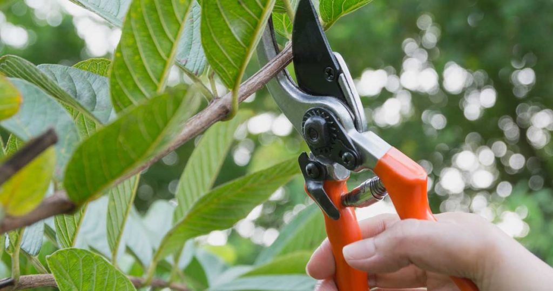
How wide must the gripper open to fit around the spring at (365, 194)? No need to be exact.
around 1 cm

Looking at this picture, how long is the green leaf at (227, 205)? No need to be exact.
around 9 cm

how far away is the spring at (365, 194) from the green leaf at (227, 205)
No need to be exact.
around 7 cm

